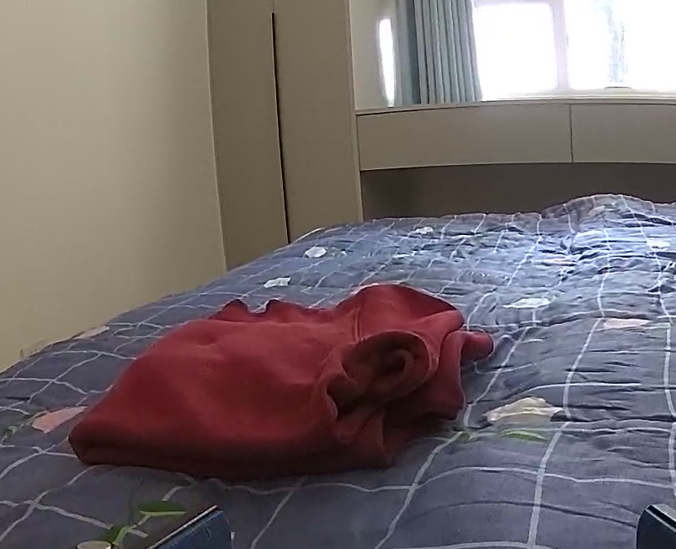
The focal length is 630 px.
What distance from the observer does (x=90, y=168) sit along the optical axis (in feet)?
5.582

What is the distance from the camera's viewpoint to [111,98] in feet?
5.795

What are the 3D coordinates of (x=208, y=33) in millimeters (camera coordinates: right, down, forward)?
(-502, -903, 2204)

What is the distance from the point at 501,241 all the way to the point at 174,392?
85.7cm

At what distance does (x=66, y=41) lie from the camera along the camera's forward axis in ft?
5.155

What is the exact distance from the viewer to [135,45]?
1.846 meters

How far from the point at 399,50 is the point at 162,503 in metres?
2.332

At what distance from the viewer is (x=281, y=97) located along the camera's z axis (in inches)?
84.68

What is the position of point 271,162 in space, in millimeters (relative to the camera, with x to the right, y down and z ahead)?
(-241, -400, 2212)

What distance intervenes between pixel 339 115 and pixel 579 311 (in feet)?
5.333

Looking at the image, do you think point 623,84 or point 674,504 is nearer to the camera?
point 674,504

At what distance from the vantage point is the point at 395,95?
7.986 feet

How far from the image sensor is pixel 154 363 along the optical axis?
0.419m

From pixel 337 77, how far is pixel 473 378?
177.0 centimetres

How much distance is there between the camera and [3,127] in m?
1.393

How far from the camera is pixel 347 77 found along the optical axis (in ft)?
6.735

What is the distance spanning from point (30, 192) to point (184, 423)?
1369 mm

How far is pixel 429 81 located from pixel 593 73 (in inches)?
25.01

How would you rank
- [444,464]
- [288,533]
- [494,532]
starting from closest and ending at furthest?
1. [494,532]
2. [288,533]
3. [444,464]

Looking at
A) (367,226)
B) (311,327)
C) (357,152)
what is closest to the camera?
(311,327)

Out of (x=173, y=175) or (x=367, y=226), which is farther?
(x=173, y=175)

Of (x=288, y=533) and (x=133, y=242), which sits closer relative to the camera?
(x=288, y=533)

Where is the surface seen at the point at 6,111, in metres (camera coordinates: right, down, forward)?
(-0.844, -0.428, 1.398)
